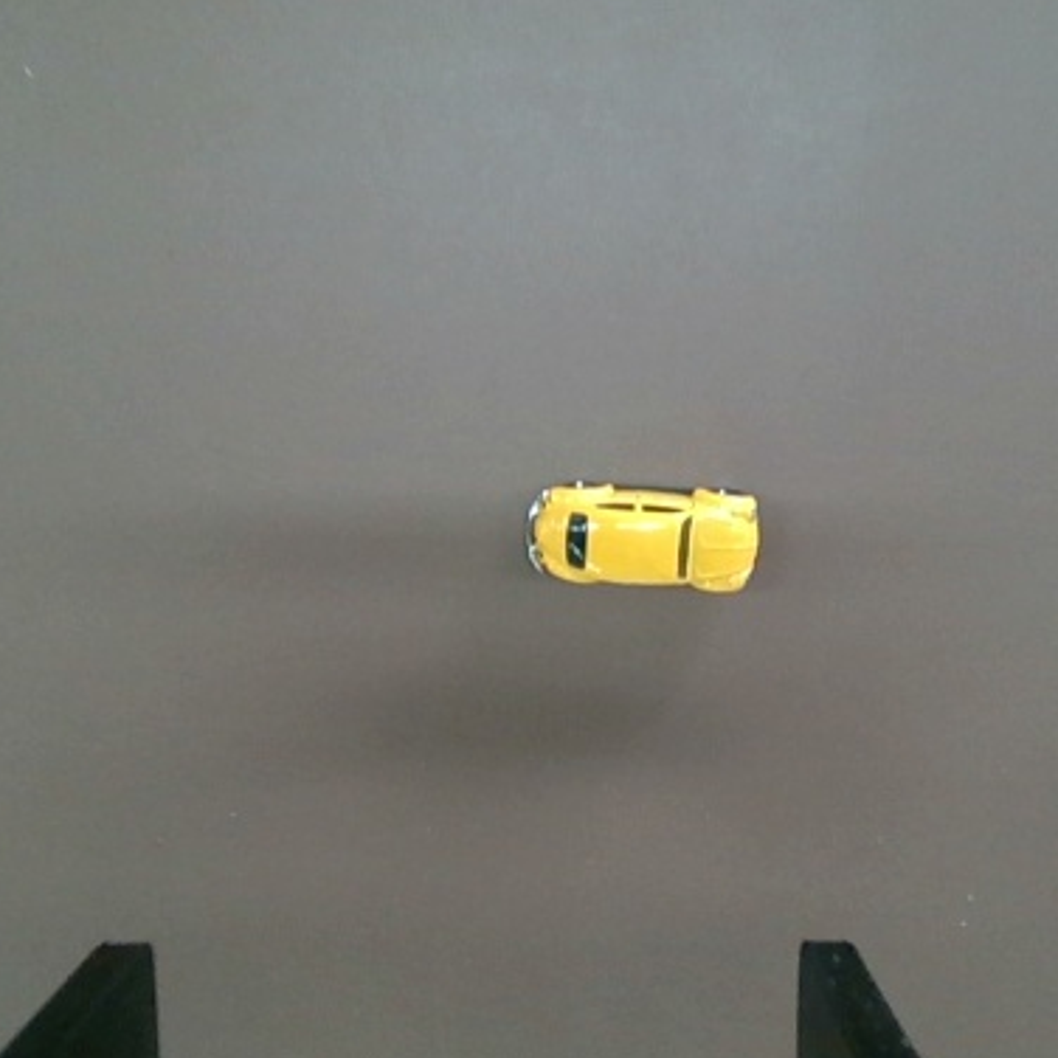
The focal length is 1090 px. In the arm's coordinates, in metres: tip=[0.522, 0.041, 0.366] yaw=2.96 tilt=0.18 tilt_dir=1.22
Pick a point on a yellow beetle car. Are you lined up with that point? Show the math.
Yellow beetle car: at (592, 533)
Going straight down, the gripper lands at: (550, 472)
Error right in the image ≈ 0.019 m
Error up in the image ≈ -0.022 m
Image right, in the arm's axes = (cos(yaw), sin(yaw)) = (cos(2.96), sin(2.96)) = (-0.984, 0.181)
Image up, in the arm's axes = (-sin(yaw), cos(yaw)) = (-0.181, -0.984)
Move = error right × image right + error up × image up = 0.019 × (-0.984, 0.181) + (-0.022) × (-0.181, -0.984) = (-0.015, 0.025) m
Target = tip + move = (0.522, 0.041) + (-0.015, 0.025) = (0.507, 0.066) m
Length of the move = √((-0.015)² + 0.025²) = 0.029 m
Lined up (within 0.02 m)? 0.029 ≥ 0.02, so no
